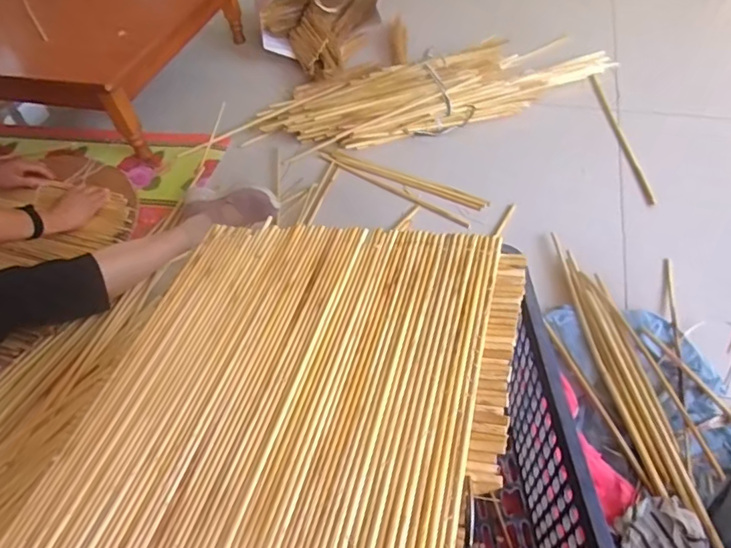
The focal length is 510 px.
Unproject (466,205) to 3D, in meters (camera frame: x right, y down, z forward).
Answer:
(0.235, -0.159, 1.177)

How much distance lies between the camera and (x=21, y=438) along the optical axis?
0.87 m

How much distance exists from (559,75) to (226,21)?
1100 millimetres

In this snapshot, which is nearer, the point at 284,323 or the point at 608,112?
the point at 284,323

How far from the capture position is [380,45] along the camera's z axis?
62.90 inches

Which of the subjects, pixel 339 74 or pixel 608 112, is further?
pixel 339 74

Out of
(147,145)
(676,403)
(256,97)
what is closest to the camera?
(676,403)

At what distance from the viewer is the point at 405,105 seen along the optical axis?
4.297ft

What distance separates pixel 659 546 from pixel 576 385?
0.26 meters

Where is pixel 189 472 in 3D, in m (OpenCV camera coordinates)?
(-0.176, 0.199, 0.515)

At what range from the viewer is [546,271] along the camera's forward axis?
1025 mm

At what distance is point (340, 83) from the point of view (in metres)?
1.43

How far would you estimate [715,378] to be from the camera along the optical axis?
817mm

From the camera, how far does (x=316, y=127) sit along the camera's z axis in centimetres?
135.0

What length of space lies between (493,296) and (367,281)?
0.518 ft

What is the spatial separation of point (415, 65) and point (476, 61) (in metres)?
0.17

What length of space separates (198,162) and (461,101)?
0.71 metres

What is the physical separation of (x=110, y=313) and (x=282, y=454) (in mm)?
692

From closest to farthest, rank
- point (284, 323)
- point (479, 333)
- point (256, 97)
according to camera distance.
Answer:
point (479, 333) → point (284, 323) → point (256, 97)

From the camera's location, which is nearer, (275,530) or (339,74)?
(275,530)

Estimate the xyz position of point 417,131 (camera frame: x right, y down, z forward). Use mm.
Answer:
(138, -374, 1336)

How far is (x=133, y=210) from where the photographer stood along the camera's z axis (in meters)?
1.26

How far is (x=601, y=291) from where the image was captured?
0.96m
